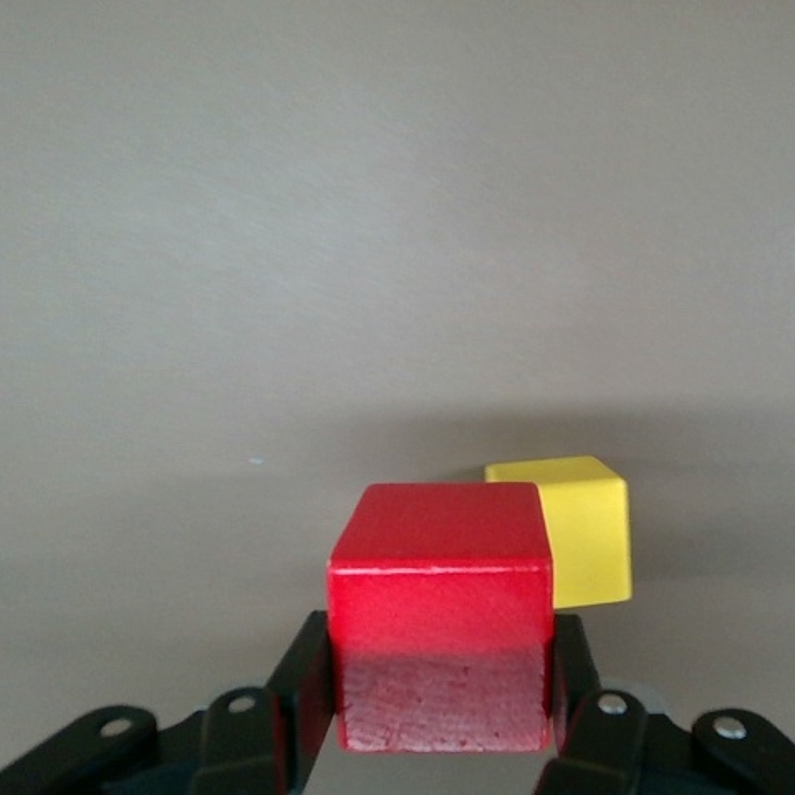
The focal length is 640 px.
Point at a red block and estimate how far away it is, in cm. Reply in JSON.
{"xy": [439, 567], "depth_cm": 14.1}
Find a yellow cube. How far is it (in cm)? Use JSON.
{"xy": [583, 496], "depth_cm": 24.3}
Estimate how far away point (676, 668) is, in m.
0.30
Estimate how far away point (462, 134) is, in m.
0.27
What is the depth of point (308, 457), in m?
0.28
